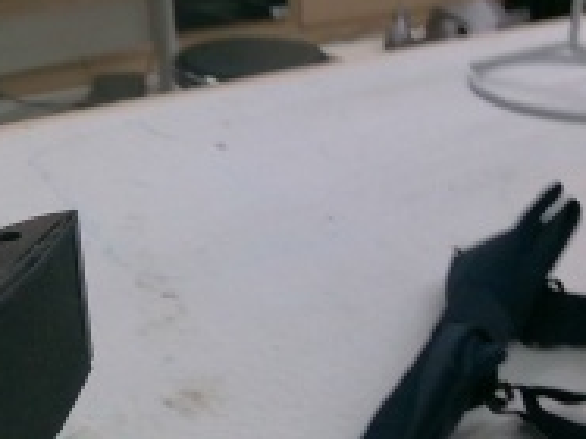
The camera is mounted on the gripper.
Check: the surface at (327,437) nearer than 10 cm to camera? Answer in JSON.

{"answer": false}

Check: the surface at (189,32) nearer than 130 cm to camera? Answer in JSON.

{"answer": false}

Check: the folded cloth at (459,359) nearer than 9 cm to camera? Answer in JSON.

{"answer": false}

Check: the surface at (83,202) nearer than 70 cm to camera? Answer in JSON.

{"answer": true}

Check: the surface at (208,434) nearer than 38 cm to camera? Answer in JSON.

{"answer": true}

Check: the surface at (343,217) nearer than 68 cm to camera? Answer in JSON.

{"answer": true}

